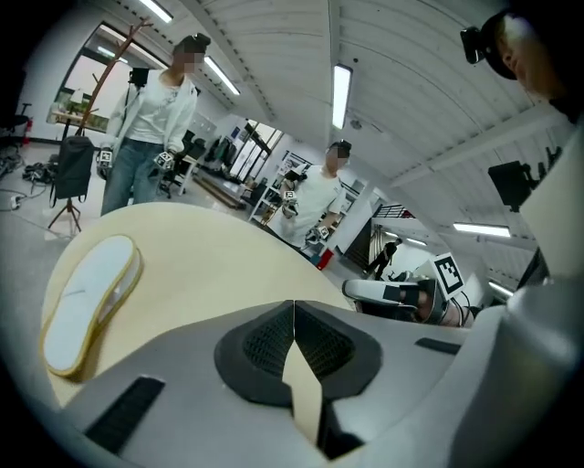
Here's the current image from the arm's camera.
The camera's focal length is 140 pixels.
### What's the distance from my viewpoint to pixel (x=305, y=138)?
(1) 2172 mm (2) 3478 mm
(2) 3478 mm

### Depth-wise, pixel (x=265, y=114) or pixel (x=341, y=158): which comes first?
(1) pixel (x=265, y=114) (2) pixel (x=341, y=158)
(2) pixel (x=341, y=158)

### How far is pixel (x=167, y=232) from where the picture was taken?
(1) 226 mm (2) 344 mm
(2) 344 mm

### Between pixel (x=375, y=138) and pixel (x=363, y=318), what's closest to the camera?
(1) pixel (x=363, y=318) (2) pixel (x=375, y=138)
(1) pixel (x=363, y=318)

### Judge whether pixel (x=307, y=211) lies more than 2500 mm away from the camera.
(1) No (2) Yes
(1) No

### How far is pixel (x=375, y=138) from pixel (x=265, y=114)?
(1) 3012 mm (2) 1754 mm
(1) 3012 mm

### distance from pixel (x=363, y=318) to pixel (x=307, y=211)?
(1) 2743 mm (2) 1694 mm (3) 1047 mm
(3) 1047 mm

